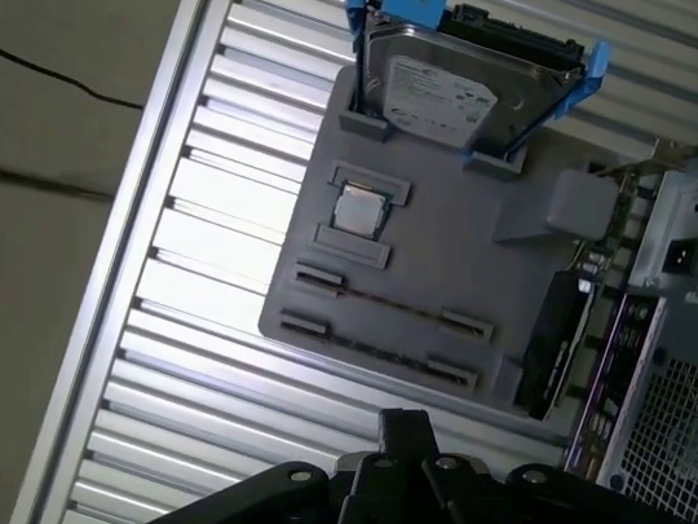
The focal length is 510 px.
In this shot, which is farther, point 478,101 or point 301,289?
point 301,289

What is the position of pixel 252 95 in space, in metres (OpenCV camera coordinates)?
(-0.071, -0.123, 0.380)

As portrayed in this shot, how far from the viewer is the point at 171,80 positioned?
14.94 inches

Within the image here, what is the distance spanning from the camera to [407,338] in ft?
1.210

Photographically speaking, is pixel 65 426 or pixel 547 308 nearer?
pixel 547 308

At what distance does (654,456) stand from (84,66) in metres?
1.278

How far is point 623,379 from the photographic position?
0.330 metres

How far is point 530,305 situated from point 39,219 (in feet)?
3.727

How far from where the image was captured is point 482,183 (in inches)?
14.48

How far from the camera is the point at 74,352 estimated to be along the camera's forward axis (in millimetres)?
381

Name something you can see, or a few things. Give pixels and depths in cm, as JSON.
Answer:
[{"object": "small square shiny chip", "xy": [357, 211], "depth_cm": 36.3}, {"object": "card", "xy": [555, 342], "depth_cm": 30.2}, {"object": "ram", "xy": [387, 305], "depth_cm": 36.9}, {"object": "flat grey plastic tray", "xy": [471, 250], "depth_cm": 36.8}, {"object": "silver hard drive", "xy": [451, 82], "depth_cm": 26.0}]

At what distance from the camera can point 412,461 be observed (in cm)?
12.2

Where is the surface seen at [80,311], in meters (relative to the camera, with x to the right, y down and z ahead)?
(-0.197, 0.036, 0.380)

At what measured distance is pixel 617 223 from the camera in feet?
0.967

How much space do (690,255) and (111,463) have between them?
0.437m

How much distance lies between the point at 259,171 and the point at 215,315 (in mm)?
111

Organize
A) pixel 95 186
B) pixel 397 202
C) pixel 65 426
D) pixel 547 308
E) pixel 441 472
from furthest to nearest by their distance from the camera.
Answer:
1. pixel 95 186
2. pixel 65 426
3. pixel 397 202
4. pixel 547 308
5. pixel 441 472

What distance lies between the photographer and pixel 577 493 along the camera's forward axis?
0.099 meters
